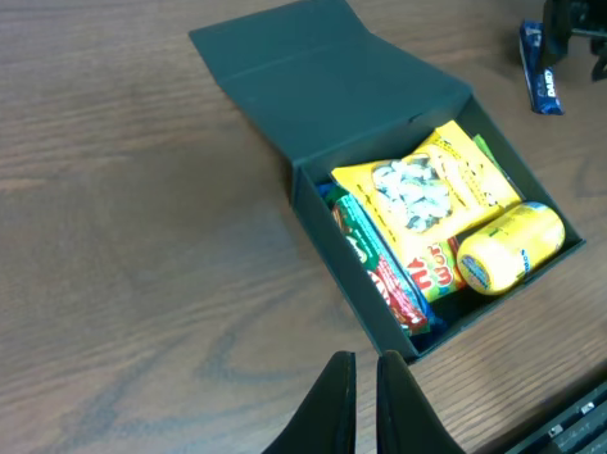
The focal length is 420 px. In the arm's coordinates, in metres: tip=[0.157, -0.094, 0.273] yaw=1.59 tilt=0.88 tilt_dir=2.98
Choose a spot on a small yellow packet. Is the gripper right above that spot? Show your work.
Small yellow packet: at (430, 193)
Where the gripper would land: (292, 392)
Error right in the picture ≈ 0.115 m
Error up in the picture ≈ 0.176 m
Picture right, in the arm's axes = (cos(yaw), sin(yaw)) = (cos(1.59), sin(1.59)) = (-0.019, 1.000)
Picture up, in the arm's axes = (-sin(yaw), cos(yaw)) = (-1.000, -0.019)
Move = error right × picture right + error up × picture up = 0.115 × (-0.019, 1.000) + 0.176 × (-1.000, -0.019) = (-0.178, 0.112) m
New position = tip + move = (0.157, -0.094) + (-0.178, 0.112) = (-0.021, 0.018) m
Length of the move = √((-0.178)² + 0.112²) = 0.210 m
Lined up (within 0.02 m)? 0.210 ≥ 0.02, so no
